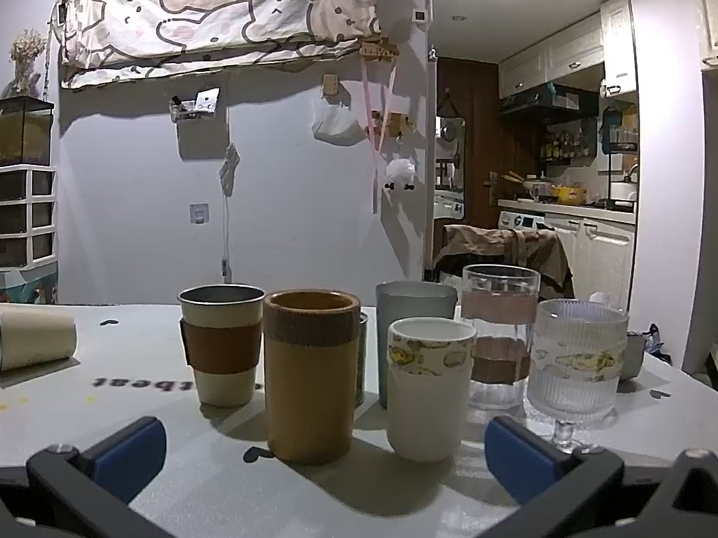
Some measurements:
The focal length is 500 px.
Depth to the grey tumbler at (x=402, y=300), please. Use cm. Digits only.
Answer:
42
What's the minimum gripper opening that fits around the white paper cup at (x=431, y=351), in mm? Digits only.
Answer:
58
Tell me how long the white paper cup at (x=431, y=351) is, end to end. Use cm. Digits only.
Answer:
11
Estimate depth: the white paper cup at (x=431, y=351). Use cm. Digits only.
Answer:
32
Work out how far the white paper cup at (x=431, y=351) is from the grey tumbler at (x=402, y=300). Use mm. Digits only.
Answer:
98
